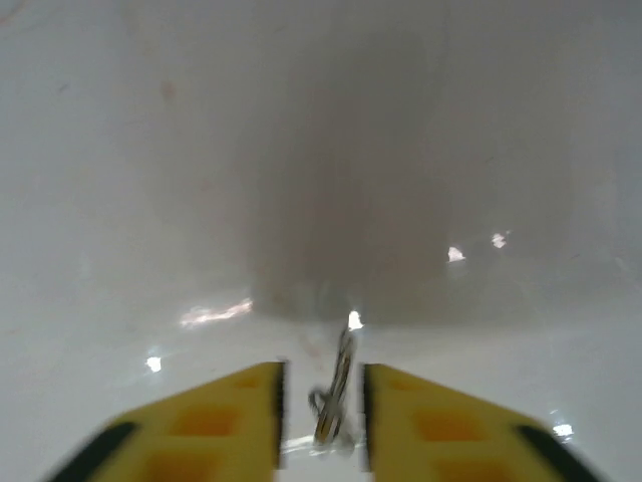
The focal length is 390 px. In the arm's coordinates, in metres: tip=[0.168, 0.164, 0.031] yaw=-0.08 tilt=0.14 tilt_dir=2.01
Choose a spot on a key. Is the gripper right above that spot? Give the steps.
Key: pixel (343, 377)
Where the gripper would land: (328, 341)
Gap right in the picture ≈ 0.004 m
Gap up in the picture ≈ -0.013 m
Picture right, in the arm's axes = (cos(yaw), sin(yaw)) = (cos(-0.08), sin(-0.08)) = (0.997, -0.080)
Picture up, in the arm's axes = (-sin(yaw), cos(yaw)) = (0.080, 0.997)
Move = gap right × picture right + gap up × picture up = 0.004 × (0.997, -0.080) + (-0.013) × (0.080, 0.997) = (0.003, -0.013) m
New position = tip + move = (0.168, 0.164) + (0.003, -0.013) = (0.171, 0.151) m
Length of the move = √(0.003² + (-0.013)²) = 0.013 m
Lined up (within 0.02 m)? 0.013 < 0.02, so yes
